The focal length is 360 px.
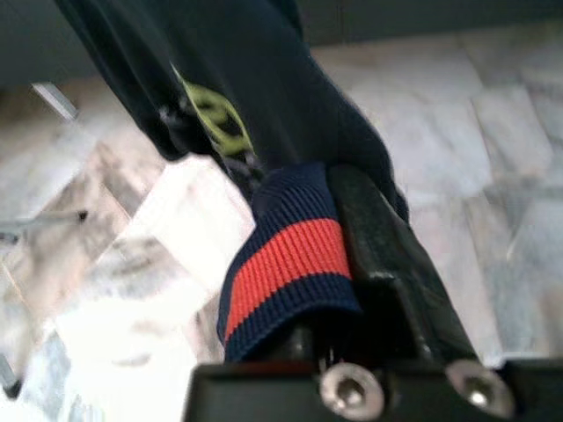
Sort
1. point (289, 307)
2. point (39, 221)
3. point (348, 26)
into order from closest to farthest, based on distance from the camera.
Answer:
point (289, 307) < point (348, 26) < point (39, 221)

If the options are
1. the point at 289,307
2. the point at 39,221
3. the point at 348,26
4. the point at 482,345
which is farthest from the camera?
the point at 39,221

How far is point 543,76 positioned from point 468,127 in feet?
0.803

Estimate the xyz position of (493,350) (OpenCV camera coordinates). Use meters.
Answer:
(0.369, 0.251, 0.619)

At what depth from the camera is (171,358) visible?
0.755 metres

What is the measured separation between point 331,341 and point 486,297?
711 millimetres

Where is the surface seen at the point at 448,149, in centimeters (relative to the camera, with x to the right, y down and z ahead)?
(39.6, -13.5, 84.4)

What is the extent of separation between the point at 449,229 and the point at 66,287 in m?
0.926

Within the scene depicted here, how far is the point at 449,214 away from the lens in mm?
767

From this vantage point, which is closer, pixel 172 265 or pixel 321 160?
pixel 321 160

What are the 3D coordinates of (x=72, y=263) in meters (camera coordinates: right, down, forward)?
(-0.549, 0.151, 0.938)

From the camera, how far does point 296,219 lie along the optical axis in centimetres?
6.4

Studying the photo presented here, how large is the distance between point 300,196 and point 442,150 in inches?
34.41

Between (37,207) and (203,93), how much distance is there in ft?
3.753

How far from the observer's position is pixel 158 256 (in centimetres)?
88.6

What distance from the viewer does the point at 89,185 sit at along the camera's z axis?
3.508ft

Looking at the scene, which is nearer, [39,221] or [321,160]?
[321,160]

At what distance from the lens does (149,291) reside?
2.769ft

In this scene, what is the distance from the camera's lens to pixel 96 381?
77.0 cm

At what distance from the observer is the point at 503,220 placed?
73.6cm

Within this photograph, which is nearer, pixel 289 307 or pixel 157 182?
pixel 289 307

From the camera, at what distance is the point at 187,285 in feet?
2.718

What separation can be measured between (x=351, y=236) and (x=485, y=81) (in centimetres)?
105.2
